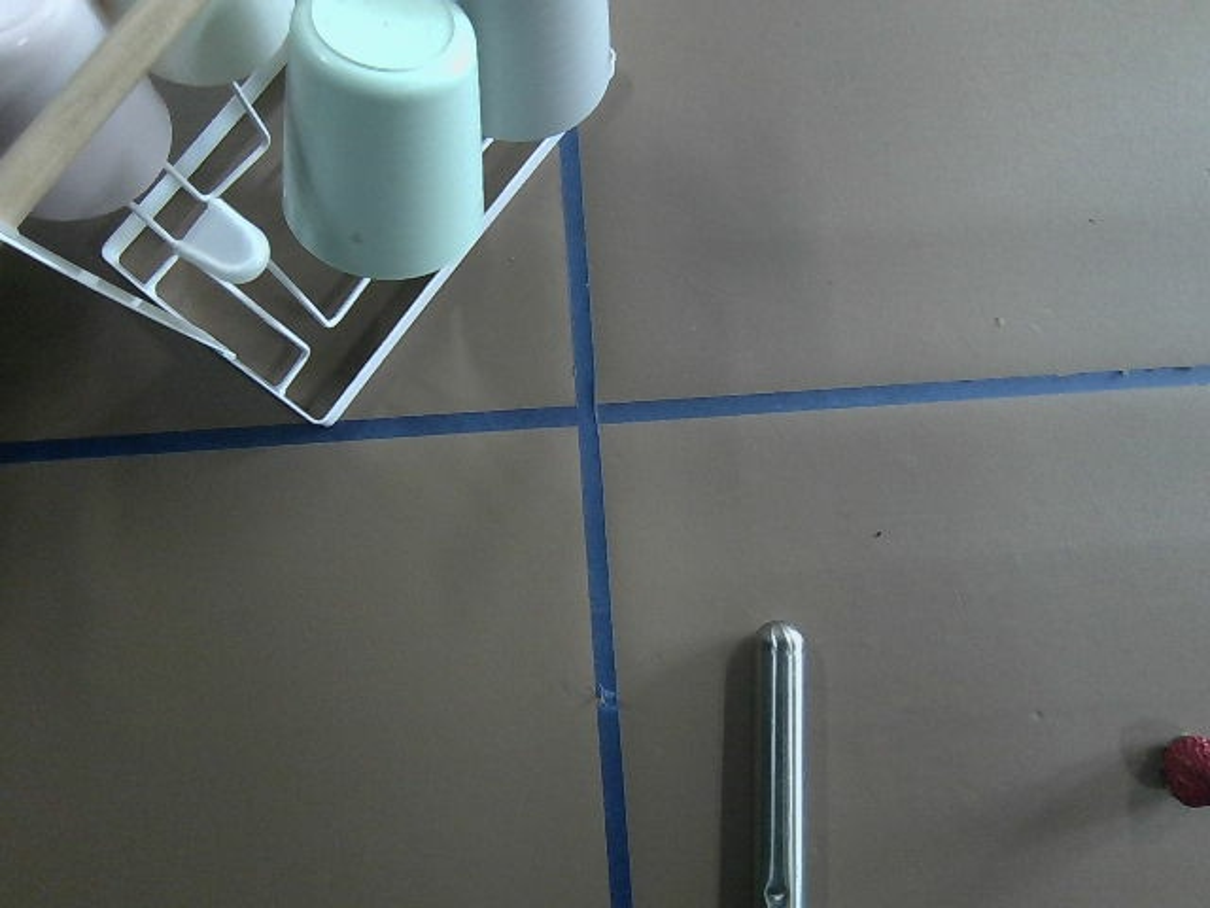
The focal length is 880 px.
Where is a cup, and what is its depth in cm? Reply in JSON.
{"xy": [384, 133], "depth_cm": 27.7}
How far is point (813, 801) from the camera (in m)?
0.412
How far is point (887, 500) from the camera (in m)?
0.423
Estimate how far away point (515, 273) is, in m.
0.422
